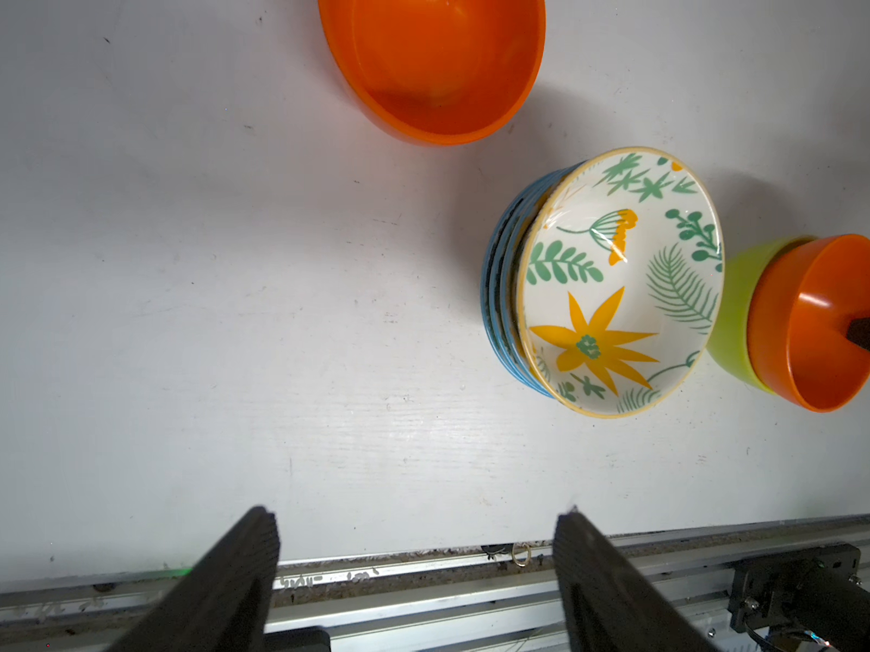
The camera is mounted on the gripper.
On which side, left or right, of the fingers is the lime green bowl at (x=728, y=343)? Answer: right
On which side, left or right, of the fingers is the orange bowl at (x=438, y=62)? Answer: right
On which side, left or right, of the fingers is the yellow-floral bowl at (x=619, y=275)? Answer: right
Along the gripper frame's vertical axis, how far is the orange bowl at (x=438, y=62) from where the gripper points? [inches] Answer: up by 5 inches
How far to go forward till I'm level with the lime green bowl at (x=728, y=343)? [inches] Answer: 7 inches
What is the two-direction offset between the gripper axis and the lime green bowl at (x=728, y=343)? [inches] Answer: right by 9 inches / down by 2 inches
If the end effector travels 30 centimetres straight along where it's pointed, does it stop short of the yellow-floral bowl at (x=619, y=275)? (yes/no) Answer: no
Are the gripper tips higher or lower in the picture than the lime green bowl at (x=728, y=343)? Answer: lower
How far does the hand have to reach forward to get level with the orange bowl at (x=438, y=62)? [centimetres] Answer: 19 centimetres
